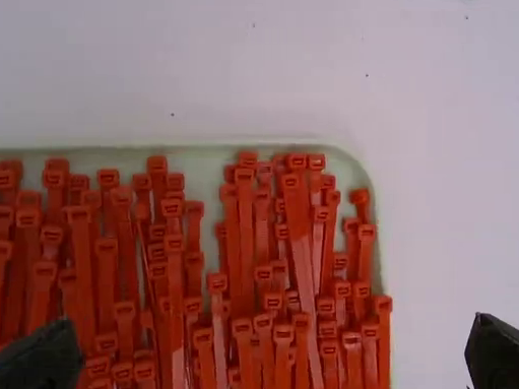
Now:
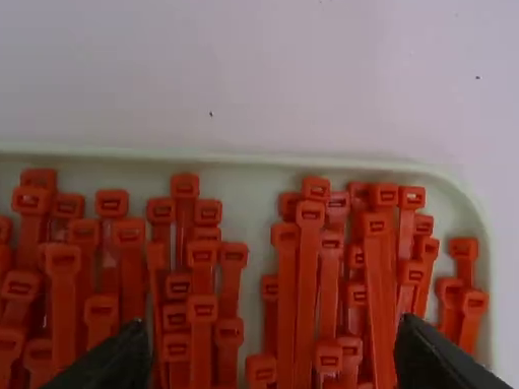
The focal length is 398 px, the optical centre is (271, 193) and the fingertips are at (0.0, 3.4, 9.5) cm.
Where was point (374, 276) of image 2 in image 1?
[292, 217]
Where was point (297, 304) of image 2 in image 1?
[239, 238]
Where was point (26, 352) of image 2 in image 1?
[59, 278]
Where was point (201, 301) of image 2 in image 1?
[173, 238]
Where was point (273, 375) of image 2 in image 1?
[225, 285]
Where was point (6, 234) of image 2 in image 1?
[39, 202]
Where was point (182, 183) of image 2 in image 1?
[155, 162]
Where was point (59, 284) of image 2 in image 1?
[77, 232]
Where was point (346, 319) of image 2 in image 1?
[277, 249]
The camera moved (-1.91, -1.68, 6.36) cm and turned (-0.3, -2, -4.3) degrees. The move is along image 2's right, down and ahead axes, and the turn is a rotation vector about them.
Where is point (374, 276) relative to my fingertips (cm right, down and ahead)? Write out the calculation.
In image 1: (292, 217)
Lens distortion: small
Corrected for the turn = (292, 217) rotated by (0.3, 2, 4.3) degrees = (304, 217)
Shift in x = 304 − 374 = -70 px
Pixels from centre = 304 − 271 = 33 px
Depth = (focal length × move right − pixels from centre × move ahead) / shift = (398 × (-1.91) − 33 × 6.36) / (-70) = (-760.18 − 209.88) / (-70) = -970.06 / (-70) = 13.9 cm
Right of the camera = (x − centre x) × depth / focal length = (374 − 271) × 13.9 / 398 = 3.6 cm
Down from the camera = (y − centre y) × depth / focal length = (276 − 193) × 13.9 / 398 = 2.9 cm
From the fingertips = (right, down, depth) − fingertips = (3.6, 2.9, 13.9) − (0.0, 3.4, 9.5) = (3.6, -0.5, 4.4) cm
Is that point where the fingertips would close? no
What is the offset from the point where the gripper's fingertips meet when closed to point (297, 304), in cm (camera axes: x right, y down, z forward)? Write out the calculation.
In image 1: (239, 238)
Lens distortion: small
Corrected for the turn = (239, 238) rotated by (0.3, 2, 4.3) degrees = (250, 234)
Shift in y = 234 − 304 = -70 px
Pixels from centre = 234 − 193 = 41 px
Depth = (focal length × move down − pixels from centre × move ahead) / shift = (398 × (-1.68) − 41 × 6.36) / (-70) = (-668.64 − 260.76) / (-70) = -929.4 / (-70) = 13.3 cm
Right of the camera = (x − centre x) × depth / focal length = (297 − 271) × 13.3 / 398 = 0.9 cm
Down from the camera = (y − centre y) × depth / focal length = (304 − 193) × 13.3 / 398 = 3.7 cm
From the fingertips = (right, down, depth) − fingertips = (0.9, 3.7, 13.3) − (0.0, 3.4, 9.5) = (0.9, 0.3, 3.8) cm
Is that point where the fingertips would close? no
